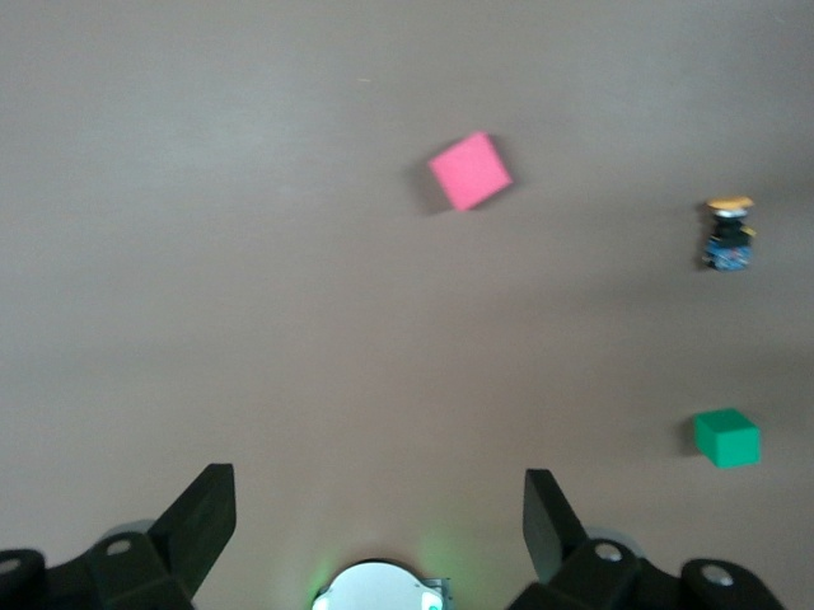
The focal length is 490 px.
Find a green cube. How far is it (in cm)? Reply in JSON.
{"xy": [728, 437], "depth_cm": 58.8}
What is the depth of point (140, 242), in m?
0.584
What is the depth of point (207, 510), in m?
0.131
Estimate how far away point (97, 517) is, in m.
0.695
